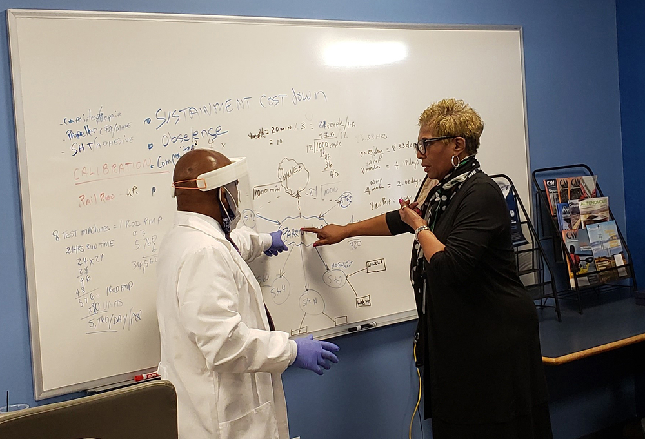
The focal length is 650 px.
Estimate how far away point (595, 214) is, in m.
3.25
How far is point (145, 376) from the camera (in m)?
2.12
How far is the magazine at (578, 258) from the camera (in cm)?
316.6
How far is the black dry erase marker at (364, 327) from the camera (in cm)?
260.0
